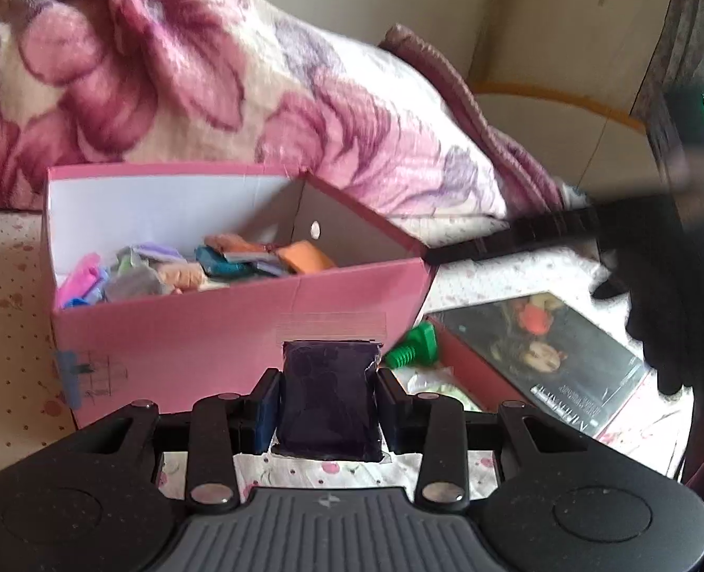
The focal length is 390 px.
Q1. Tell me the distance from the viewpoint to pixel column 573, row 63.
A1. 122.8 centimeters

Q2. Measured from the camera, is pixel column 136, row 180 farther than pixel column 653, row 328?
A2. yes

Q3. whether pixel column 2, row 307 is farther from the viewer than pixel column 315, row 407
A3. yes

